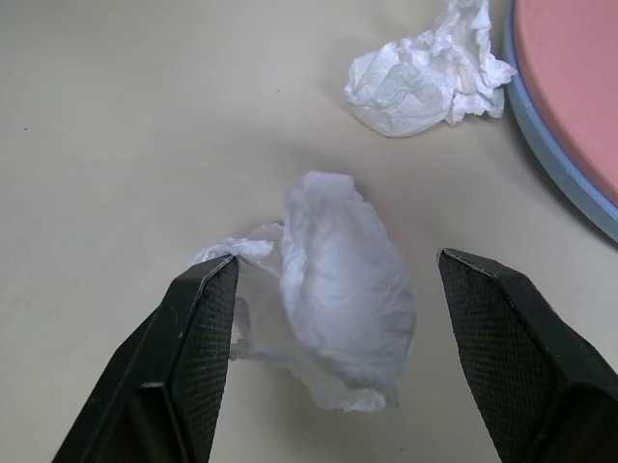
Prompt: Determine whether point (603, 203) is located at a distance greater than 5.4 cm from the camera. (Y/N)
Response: Y

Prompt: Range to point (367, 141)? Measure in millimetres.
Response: I'd estimate 147 mm.

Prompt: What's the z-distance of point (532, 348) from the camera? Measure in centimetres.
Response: Point (532, 348) sits about 6.2 cm away.

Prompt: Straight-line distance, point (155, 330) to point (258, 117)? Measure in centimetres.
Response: It's about 10.6 cm.

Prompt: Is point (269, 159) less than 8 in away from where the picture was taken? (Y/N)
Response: Y

